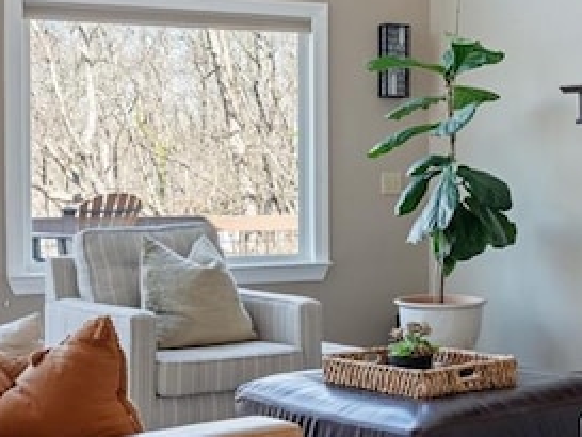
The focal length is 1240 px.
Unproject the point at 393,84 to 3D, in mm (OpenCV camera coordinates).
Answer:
(541, -711, 6564)

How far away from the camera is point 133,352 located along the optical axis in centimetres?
453

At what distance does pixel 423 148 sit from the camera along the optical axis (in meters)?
6.64

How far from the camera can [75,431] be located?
2.44 meters

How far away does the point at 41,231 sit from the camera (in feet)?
19.5

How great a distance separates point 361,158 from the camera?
654 centimetres

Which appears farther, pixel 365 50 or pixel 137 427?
pixel 365 50

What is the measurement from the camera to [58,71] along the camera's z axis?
6007 mm

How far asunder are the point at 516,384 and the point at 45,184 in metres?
3.01

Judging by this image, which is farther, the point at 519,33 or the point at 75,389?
the point at 519,33

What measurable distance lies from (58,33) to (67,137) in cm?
49

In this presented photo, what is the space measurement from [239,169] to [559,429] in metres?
3.20

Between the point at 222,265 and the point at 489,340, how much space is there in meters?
1.79

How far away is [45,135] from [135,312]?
1.68m

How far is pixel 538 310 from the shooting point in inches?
235

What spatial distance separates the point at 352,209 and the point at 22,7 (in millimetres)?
1921

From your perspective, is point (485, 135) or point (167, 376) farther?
point (485, 135)

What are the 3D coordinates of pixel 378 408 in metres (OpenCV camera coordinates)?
(0.24, 0.52, 3.41)

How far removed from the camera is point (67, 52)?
602 cm

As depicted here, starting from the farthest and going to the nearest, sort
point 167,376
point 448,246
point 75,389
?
point 448,246
point 167,376
point 75,389

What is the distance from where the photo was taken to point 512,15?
6.07 meters

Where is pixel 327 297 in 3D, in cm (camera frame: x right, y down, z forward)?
(19, 41, 649)

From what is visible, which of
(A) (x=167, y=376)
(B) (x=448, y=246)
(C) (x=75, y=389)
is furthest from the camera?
(B) (x=448, y=246)
